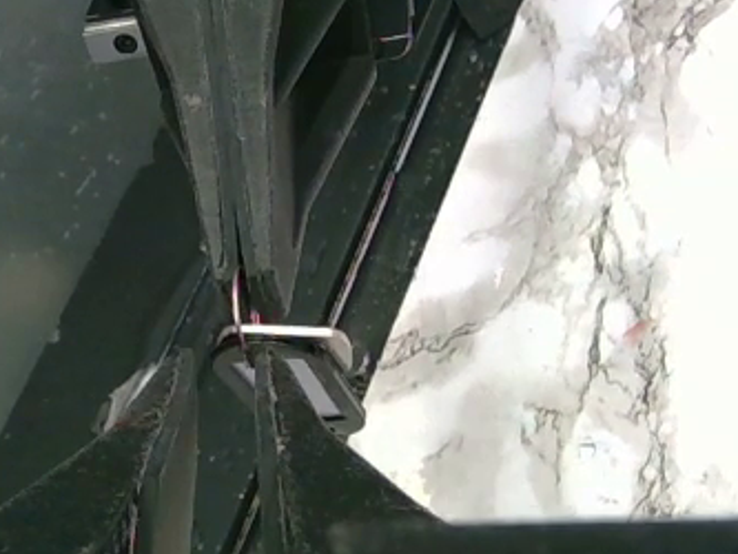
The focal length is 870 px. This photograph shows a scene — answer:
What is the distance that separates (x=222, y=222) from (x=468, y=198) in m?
0.25

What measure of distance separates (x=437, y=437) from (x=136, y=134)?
22.5 cm

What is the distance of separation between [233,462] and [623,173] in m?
0.20

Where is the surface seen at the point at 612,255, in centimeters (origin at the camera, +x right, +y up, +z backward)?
(9.6, 0.9, -36.0)

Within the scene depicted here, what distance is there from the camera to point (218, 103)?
0.15 metres

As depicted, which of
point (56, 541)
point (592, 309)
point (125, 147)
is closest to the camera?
point (56, 541)

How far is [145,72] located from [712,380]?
31.5 centimetres

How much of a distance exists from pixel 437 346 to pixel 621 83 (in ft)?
0.47

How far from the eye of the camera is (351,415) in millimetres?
168

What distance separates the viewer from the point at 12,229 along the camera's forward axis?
0.43 m

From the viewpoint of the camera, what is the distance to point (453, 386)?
35.0 cm

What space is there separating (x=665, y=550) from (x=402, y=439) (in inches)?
12.36

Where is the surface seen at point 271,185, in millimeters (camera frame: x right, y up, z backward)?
(-17, 16, -149)

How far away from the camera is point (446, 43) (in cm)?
43.1

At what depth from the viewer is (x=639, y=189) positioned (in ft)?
1.22

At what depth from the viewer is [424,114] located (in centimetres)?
41.6

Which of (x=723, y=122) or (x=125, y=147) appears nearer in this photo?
(x=723, y=122)

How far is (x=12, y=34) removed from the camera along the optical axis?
1.653ft

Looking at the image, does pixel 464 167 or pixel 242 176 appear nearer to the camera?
pixel 242 176

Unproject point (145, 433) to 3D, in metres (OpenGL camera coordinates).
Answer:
(-0.028, -0.020, -0.107)

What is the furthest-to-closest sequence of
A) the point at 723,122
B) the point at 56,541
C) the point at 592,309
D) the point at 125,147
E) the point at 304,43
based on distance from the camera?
the point at 125,147 → the point at 723,122 → the point at 592,309 → the point at 304,43 → the point at 56,541

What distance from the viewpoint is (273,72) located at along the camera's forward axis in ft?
0.49
